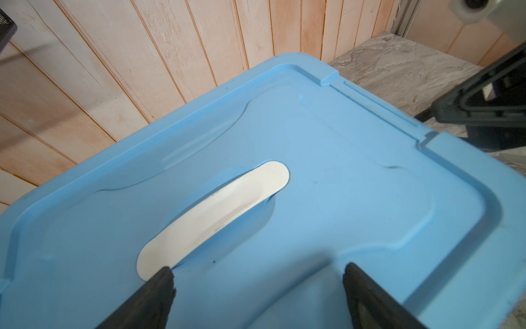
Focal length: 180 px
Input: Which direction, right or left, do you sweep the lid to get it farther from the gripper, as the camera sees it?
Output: right
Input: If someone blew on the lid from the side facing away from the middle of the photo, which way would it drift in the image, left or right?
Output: left
